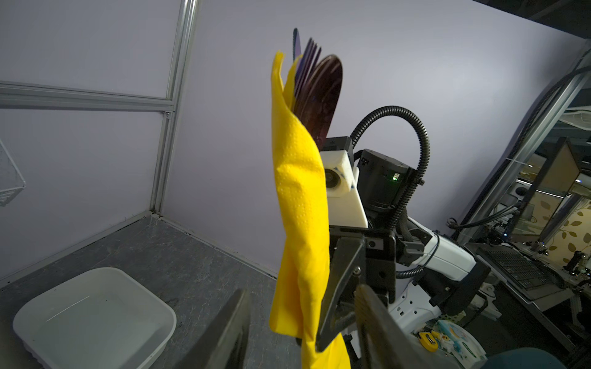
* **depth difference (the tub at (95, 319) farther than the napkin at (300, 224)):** 0.344 m
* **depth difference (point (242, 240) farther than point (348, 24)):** 0.219 m
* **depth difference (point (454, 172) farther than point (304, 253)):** 0.513 m
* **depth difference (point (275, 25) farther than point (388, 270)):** 0.421 m
